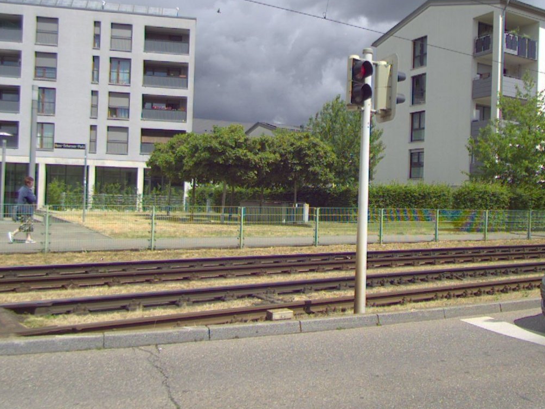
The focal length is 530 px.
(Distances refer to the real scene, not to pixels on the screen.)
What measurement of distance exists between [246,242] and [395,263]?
14.0 feet

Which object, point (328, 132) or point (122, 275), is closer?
point (122, 275)

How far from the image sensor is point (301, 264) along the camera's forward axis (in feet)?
38.0

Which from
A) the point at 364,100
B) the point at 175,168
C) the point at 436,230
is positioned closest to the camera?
the point at 364,100

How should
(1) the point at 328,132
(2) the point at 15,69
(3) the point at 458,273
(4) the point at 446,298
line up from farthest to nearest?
1. (2) the point at 15,69
2. (1) the point at 328,132
3. (3) the point at 458,273
4. (4) the point at 446,298

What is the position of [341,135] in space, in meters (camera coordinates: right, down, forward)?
(3.83, -3.67, 29.48)

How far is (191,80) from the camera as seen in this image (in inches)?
1788

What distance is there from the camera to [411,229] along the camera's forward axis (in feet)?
72.5

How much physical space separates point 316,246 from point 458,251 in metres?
4.45

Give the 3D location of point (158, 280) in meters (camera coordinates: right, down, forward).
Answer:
(-2.03, 1.29, 9.53)

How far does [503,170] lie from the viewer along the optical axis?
27.4 m

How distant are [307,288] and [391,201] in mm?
21702

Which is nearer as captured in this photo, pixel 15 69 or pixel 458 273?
pixel 458 273

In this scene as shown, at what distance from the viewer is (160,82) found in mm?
45086

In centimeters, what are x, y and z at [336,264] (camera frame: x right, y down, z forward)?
(144, 131, 1209)

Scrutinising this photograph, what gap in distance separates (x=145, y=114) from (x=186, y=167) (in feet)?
71.8

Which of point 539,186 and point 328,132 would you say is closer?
point 539,186

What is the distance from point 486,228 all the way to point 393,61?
63.1 ft

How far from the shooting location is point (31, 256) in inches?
464

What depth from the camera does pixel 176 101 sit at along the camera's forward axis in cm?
4726

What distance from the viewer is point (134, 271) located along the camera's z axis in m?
9.52

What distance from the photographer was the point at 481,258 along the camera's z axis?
14526mm

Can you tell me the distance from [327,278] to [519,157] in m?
19.3
